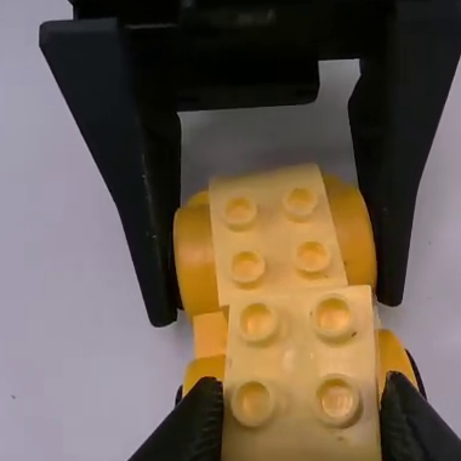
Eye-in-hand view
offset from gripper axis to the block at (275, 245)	Left: 6 mm / up: 16 mm
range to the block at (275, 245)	120 mm
